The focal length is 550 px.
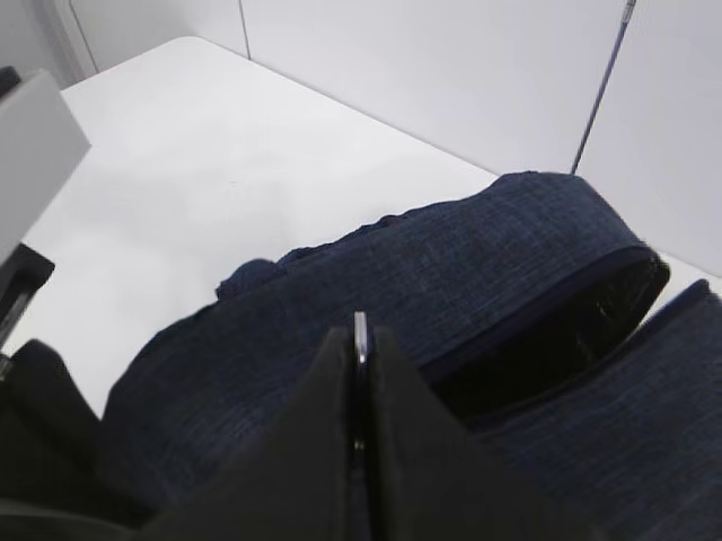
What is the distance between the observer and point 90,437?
0.166 metres

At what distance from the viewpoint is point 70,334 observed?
0.416 meters

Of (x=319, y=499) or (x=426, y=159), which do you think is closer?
(x=319, y=499)

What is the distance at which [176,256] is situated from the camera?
18.39 inches

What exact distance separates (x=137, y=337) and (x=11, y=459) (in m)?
0.263

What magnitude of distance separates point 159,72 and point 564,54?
48.3 cm

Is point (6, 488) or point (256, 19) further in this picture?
point (256, 19)

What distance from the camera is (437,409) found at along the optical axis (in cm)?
8.6

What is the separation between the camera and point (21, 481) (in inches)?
6.10

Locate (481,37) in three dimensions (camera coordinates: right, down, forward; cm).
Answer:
(9.6, -17.3, 45.5)

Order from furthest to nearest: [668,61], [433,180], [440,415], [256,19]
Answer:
[256,19] → [433,180] → [668,61] → [440,415]

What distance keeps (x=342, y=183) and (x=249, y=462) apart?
0.463 metres

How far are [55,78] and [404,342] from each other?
1102mm

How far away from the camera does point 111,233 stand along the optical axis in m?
0.487

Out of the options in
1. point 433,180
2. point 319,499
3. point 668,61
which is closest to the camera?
point 319,499

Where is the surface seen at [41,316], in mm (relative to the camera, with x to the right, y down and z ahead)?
(-247, 51, 428)

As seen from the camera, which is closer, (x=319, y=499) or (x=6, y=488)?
(x=319, y=499)

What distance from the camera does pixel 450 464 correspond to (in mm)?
70

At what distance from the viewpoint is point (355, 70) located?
0.577 meters

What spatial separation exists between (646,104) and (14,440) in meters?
0.413

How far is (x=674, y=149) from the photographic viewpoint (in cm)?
40.1

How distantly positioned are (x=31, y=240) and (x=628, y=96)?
0.497 m

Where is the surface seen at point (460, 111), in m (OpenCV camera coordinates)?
(0.091, -0.128, 0.514)
